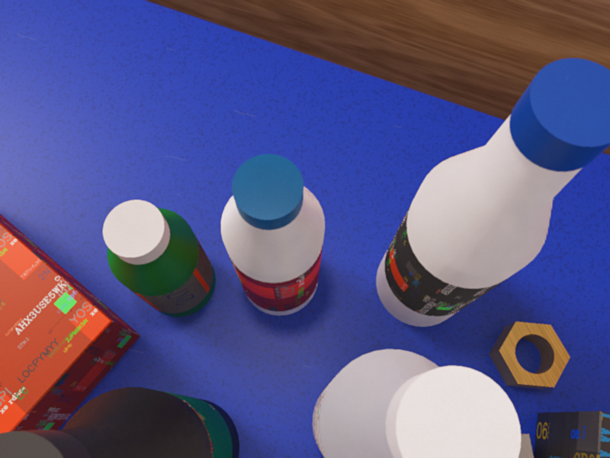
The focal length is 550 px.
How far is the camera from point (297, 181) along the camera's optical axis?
0.232 m

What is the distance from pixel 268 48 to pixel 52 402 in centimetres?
29.8

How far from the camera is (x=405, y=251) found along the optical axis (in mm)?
281

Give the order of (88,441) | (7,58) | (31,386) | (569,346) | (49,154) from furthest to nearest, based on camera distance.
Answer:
(7,58), (49,154), (569,346), (31,386), (88,441)

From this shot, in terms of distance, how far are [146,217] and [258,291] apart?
0.077 meters

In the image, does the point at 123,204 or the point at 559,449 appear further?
the point at 559,449

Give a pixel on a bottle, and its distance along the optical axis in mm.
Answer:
[496, 197], 203 mm

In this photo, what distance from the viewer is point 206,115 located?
42.2 cm

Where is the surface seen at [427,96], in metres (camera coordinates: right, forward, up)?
(0.095, 0.429, 0.103)

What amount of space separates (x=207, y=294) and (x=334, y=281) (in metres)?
0.086

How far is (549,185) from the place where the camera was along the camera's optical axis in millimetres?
185

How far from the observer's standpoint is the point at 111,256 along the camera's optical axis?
294 millimetres

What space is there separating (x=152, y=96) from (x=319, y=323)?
216 millimetres

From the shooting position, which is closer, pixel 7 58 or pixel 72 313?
pixel 72 313

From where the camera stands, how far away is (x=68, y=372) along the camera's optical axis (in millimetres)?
305

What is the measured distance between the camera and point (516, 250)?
227mm

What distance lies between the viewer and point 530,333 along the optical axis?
0.350m

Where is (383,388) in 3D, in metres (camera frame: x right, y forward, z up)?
(0.026, 0.186, -0.054)
